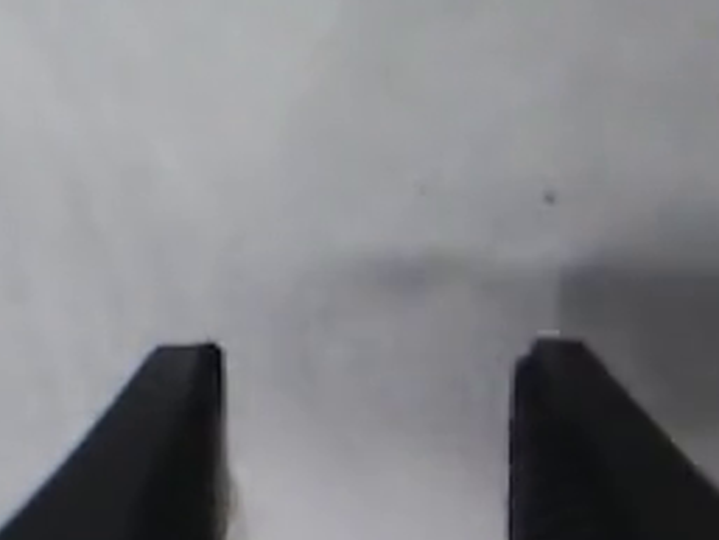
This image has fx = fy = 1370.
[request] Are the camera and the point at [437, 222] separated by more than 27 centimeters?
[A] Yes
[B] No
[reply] B
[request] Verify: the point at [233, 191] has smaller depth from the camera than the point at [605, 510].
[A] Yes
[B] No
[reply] B
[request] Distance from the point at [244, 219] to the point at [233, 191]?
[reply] 0.3 centimeters
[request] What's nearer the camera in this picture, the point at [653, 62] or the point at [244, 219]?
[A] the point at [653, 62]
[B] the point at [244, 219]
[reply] A
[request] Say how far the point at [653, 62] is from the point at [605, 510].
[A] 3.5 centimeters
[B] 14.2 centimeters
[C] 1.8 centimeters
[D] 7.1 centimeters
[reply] A
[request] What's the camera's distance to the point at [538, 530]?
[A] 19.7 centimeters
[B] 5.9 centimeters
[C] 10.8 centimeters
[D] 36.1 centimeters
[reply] C
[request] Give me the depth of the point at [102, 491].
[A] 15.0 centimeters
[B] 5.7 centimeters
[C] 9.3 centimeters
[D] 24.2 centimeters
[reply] C
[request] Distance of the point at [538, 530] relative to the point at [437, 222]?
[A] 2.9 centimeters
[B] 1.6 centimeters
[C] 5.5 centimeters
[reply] A
